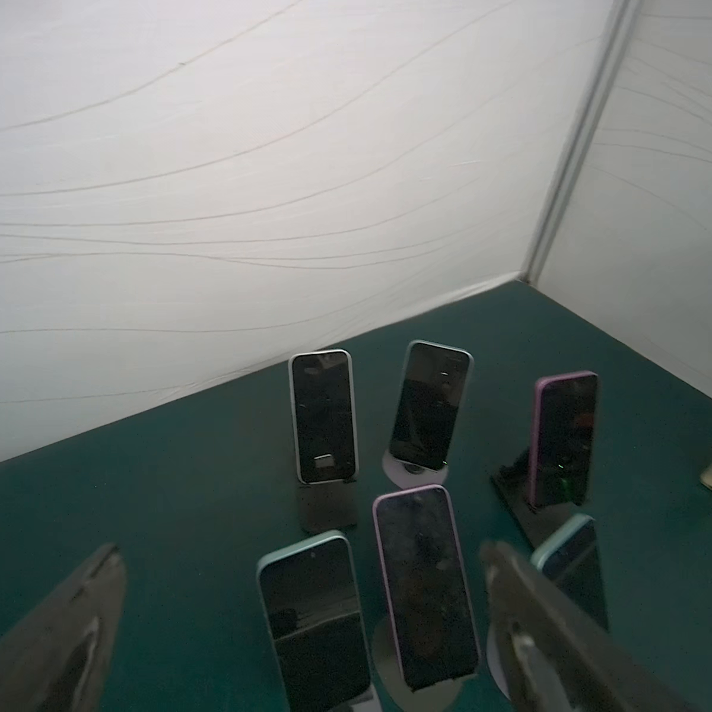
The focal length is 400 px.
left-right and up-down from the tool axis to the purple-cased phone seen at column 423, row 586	Right by 4 in, down by 10 in.
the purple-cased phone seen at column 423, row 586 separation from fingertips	12 in.
